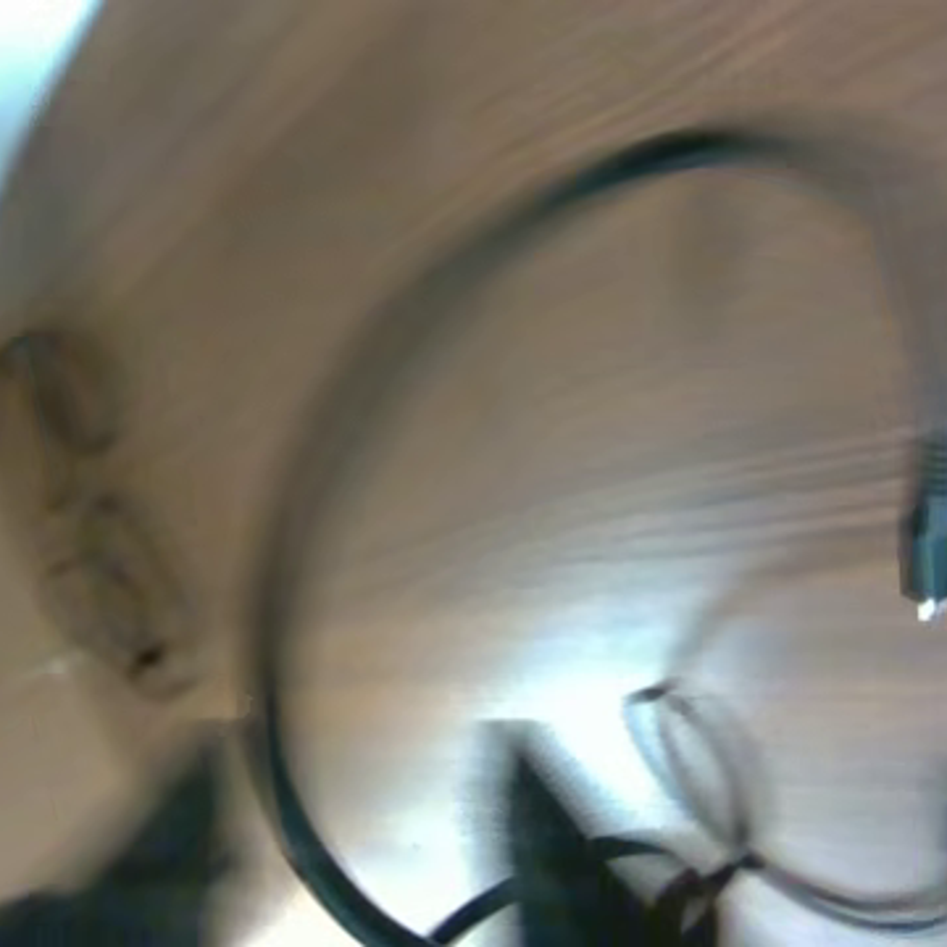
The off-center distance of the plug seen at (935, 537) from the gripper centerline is 20 cm to the right.
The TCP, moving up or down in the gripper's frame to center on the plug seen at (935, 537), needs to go 7 cm down.
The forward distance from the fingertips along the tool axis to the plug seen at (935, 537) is 19 cm.
